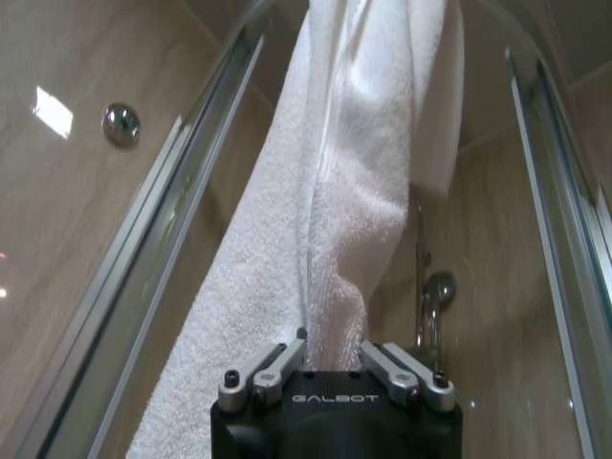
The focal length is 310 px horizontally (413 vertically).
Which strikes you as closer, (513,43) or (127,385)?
(127,385)

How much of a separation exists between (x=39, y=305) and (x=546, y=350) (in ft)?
3.92

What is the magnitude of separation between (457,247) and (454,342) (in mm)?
262

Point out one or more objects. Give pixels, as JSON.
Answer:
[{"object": "towel", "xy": [344, 191]}]

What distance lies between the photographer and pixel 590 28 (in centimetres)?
88.3

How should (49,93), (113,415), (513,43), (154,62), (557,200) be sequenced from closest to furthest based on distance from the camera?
(113,415) < (557,200) < (513,43) < (49,93) < (154,62)

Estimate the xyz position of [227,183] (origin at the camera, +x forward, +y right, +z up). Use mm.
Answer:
(1108, -286, 141)

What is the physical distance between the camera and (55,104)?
0.80 metres

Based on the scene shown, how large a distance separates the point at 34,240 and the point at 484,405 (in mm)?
1149

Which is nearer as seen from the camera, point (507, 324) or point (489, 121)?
point (507, 324)

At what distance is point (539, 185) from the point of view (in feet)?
1.61

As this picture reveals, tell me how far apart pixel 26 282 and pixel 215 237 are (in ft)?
1.52

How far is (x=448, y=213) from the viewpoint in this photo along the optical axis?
3.838ft

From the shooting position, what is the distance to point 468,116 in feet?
3.62

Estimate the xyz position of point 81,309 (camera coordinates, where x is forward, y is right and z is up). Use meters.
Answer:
(0.717, -0.522, -0.127)

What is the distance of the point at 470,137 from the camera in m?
1.16

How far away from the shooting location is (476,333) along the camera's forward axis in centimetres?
91.9

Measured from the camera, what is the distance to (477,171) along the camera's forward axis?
114.1 cm
